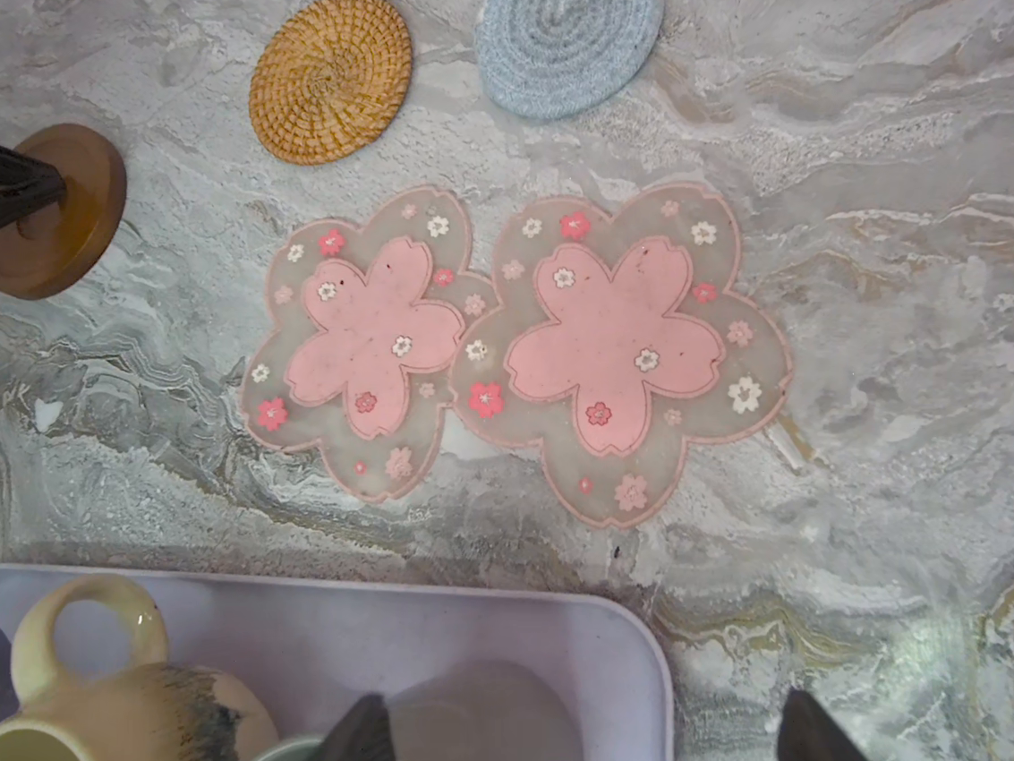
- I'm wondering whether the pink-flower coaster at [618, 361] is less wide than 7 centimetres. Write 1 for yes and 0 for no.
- 0
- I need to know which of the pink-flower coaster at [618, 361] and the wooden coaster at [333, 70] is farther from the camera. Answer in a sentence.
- The wooden coaster lies farther out.
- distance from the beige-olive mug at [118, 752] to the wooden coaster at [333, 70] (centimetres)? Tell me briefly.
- Looks like 32.8 centimetres.
